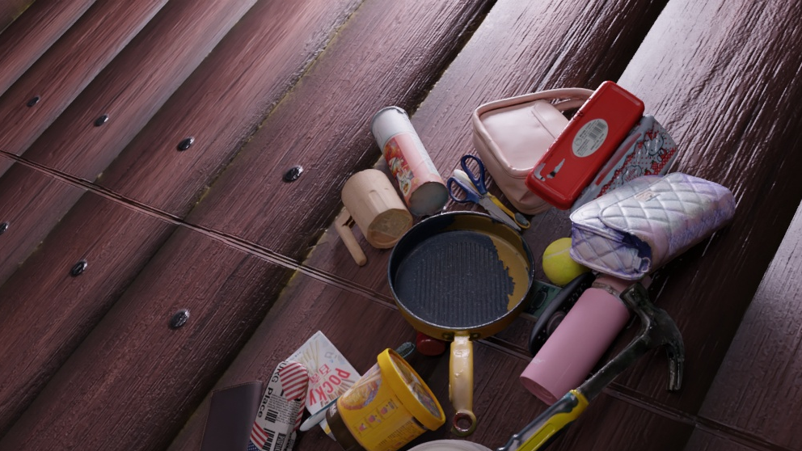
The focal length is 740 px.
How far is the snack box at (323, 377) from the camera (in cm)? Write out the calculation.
Opposite edges: (305, 410), (353, 367)
Actual span parallel to the image plane ≈ 9.1 cm
Apparent span = √((353 − 305)² + (410 − 367)²) = 64 px
Depth = focal length × actual span / apparent span = 740 × 9.1 / 64 = 105.2 cm
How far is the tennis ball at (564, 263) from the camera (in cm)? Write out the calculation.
Opposite edges: (550, 243), (571, 281)
Actual span parallel to the image plane ≈ 5.8 cm
Apparent span = √((571 − 550)² + (281 − 243)²) = 43 px
Depth = focal length × actual span / apparent span = 740 × 5.8 / 43 = 99.8 cm
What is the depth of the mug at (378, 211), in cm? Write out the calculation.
Opposite edges: (348, 178), (391, 248)
Actual span parallel to the image plane ≈ 13.0 cm
Apparent span = √((391 − 348)² + (248 − 178)²) = 82 px
Depth = focal length × actual span / apparent span = 740 × 13.0 / 82 = 117.3 cm
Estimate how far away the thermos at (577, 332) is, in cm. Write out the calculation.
Opposite edges: (633, 281), (541, 401)
Actual span parallel to the image plane ≈ 18.6 cm
Apparent span = √((633 − 541)² + (401 − 281)²) = 151 px
Depth = focal length × actual span / apparent span = 740 × 18.6 / 151 = 91.2 cm
